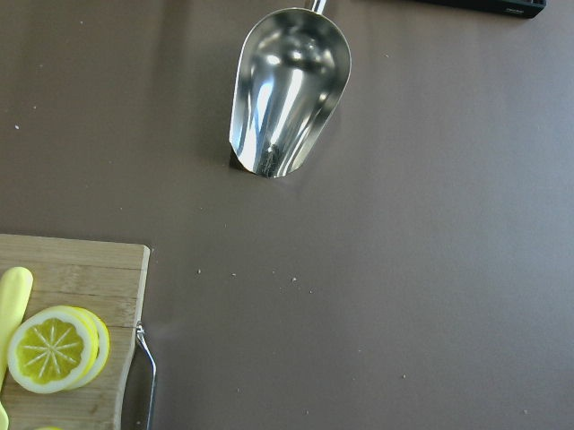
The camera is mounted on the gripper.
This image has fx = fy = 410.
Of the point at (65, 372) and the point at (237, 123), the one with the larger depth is the point at (237, 123).
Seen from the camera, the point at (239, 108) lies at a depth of 36.3 cm.
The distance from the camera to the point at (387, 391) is 34.4 cm.
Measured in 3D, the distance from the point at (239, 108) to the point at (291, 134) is 5.1 cm.
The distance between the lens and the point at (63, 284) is 32.2 cm.
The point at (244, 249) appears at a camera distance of 36.1 cm.
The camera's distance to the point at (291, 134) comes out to 36.8 cm.
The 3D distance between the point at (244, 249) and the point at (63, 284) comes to 14.4 cm.
